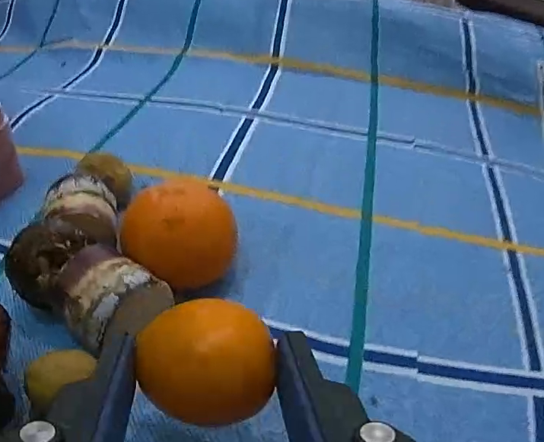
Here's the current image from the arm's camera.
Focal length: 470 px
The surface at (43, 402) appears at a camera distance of 0.122 m.
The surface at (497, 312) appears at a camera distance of 0.182 m.
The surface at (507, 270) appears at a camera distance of 0.200 m.
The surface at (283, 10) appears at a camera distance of 0.362 m.
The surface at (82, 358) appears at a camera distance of 0.136 m.
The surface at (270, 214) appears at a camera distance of 0.223 m.
